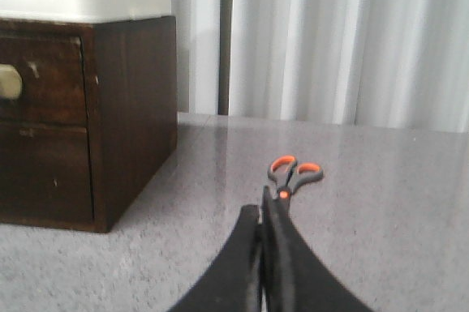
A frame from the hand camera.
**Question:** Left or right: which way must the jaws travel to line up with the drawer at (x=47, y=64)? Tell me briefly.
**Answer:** I'm going with left.

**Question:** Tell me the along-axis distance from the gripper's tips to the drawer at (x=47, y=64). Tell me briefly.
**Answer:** It's 25.5 cm.

